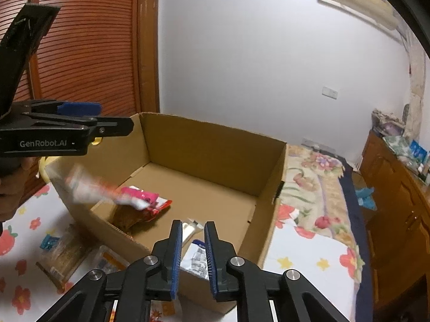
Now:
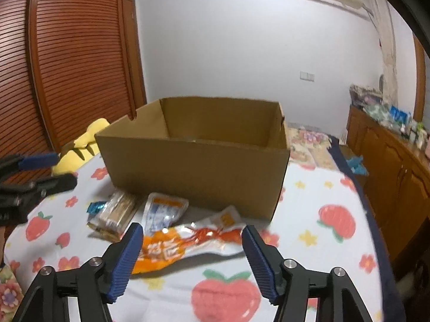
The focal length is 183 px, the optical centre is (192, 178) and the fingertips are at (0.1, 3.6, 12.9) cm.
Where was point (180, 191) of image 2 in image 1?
[127, 255]
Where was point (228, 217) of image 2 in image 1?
[170, 306]
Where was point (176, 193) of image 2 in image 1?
[124, 254]
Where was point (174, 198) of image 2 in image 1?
[121, 261]
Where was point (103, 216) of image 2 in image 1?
[50, 259]
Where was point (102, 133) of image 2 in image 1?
[54, 170]
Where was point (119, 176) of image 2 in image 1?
[73, 214]
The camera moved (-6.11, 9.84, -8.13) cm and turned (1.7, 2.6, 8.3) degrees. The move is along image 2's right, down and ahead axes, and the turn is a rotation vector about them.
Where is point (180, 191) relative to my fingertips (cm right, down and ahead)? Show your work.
Same point in image 1: (127, 255)
Lens distortion: too large to triangulate
Estimated depth ≈ 27.9 cm
Right of the camera = (x - centre x) × depth / focal length = (180 - 192) × 27.9 / 183 = -1.8 cm
Down from the camera = (y - centre y) × depth / focal length = (191 - 178) × 27.9 / 183 = 2.0 cm
Offset = (right, down, depth) - fingertips = (-1.8, 2.0, 27.9) - (0.1, 3.6, 12.9) = (-1.9, -1.6, 15.0) cm
Between the fingers? no
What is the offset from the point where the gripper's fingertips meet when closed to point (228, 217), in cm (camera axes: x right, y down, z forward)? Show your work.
Same point in image 1: (170, 306)
Lens distortion: too large to triangulate
Estimated depth ≈ 24.4 cm
Right of the camera ≈ 5.0 cm
Down from the camera ≈ 5.4 cm
Offset = (right, down, depth) - fingertips = (5.0, 5.4, 24.4) - (0.1, 3.6, 12.9) = (4.9, 1.8, 11.5) cm
Between the fingers? no
